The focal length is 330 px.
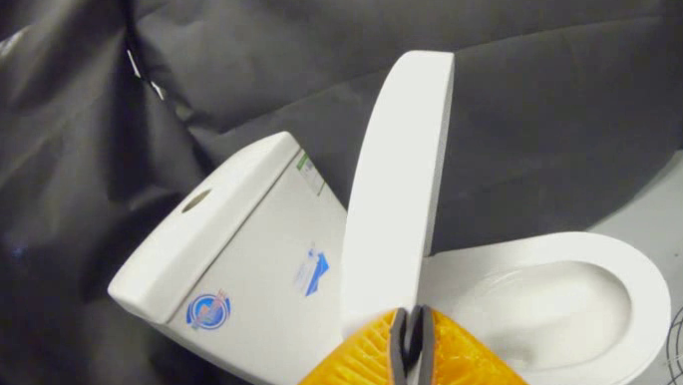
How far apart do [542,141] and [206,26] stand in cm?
77.5

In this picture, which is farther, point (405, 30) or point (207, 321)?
point (405, 30)

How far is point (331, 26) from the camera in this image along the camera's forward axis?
0.535 m

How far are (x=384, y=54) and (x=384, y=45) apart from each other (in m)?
0.020

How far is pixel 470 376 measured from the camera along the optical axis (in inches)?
3.24

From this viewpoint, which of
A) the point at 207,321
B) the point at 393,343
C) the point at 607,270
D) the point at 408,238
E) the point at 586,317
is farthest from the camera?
the point at 586,317

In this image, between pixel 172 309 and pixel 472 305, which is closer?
pixel 172 309

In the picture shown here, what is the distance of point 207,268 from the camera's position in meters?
0.292

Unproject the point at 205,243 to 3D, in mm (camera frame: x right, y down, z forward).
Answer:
(-135, 56, 298)

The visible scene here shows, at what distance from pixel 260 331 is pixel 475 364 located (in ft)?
0.931

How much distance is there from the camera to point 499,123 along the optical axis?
1.996 ft

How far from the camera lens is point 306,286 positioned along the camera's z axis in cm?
39.7

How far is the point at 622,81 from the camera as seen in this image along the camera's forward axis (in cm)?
50.7

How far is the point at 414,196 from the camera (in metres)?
0.128

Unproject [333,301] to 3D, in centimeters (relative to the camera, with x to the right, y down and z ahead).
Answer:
(-1.7, 17.1, 43.0)

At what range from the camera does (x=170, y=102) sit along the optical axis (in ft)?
1.921

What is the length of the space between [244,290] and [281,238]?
0.092 metres

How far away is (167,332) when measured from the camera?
24.8cm

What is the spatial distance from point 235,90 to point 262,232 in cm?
38.7

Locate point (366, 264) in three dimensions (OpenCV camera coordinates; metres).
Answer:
(0.010, 0.034, 0.133)

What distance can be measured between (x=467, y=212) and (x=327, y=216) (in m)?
0.414

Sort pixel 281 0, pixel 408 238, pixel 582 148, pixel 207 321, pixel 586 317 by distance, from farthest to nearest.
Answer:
1. pixel 582 148
2. pixel 281 0
3. pixel 586 317
4. pixel 207 321
5. pixel 408 238

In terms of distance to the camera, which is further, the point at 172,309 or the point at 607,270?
the point at 607,270
